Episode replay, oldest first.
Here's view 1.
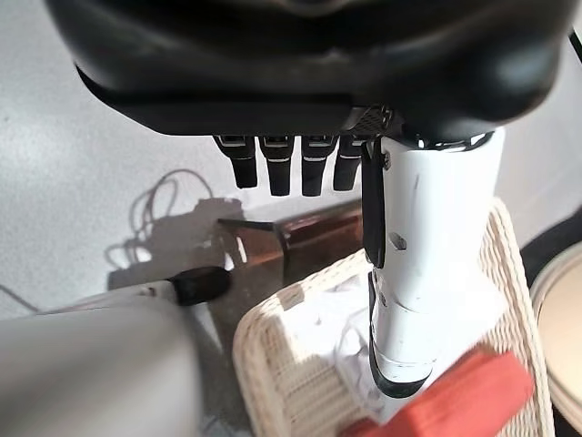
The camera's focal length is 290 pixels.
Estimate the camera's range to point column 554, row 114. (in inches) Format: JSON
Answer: {"estimate_in": 28.5}
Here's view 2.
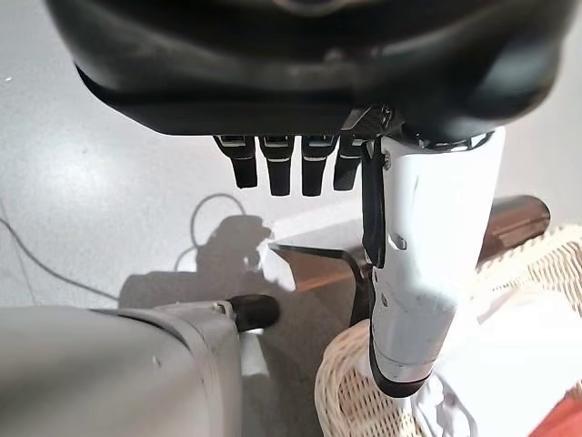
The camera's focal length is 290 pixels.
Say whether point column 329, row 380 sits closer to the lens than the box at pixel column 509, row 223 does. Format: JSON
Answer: {"estimate": true}
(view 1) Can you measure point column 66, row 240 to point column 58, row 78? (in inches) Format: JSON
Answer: {"estimate_in": 11.1}
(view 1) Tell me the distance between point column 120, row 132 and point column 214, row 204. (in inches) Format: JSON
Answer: {"estimate_in": 8.2}
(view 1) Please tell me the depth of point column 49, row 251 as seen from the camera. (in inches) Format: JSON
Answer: {"estimate_in": 19.6}
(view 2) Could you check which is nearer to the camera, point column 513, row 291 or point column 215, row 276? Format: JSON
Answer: {"estimate": "point column 513, row 291"}
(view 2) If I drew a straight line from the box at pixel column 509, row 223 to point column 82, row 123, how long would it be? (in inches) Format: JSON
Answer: {"estimate_in": 28.0}
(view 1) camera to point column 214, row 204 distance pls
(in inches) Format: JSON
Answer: {"estimate_in": 23.2}
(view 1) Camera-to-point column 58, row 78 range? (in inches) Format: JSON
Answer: {"estimate_in": 20.3}
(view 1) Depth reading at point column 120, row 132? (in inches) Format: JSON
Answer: {"estimate_in": 21.4}
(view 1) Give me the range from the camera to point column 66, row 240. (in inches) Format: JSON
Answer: {"estimate_in": 20.0}
